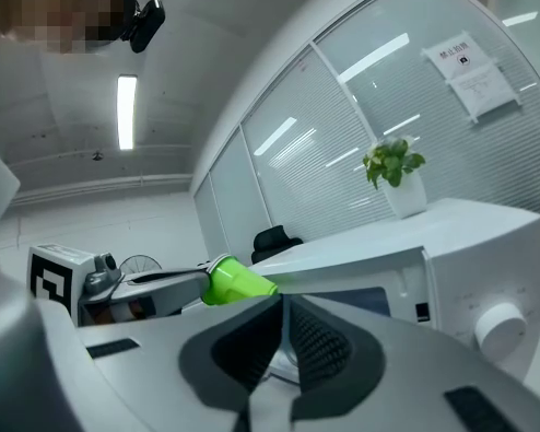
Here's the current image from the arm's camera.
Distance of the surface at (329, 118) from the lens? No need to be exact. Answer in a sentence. The estimated depth of the surface at (329, 118) from the camera is 98 centimeters.
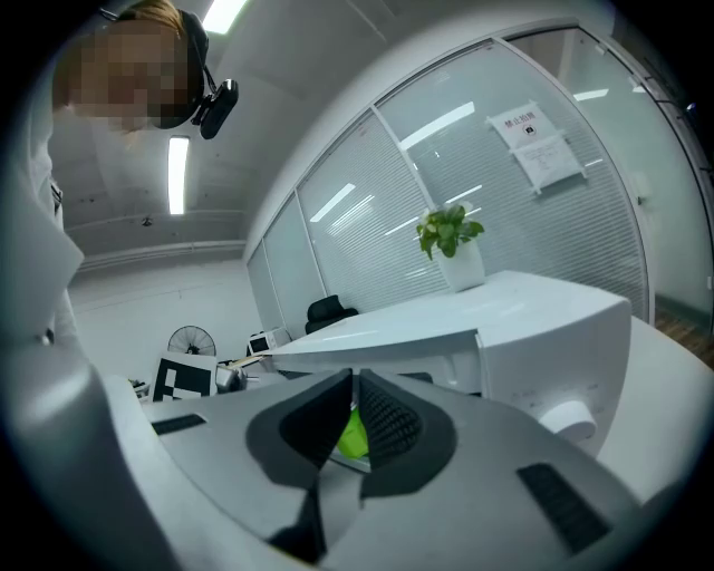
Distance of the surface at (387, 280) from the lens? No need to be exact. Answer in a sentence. The estimated depth of the surface at (387, 280) from the camera is 112 centimeters.
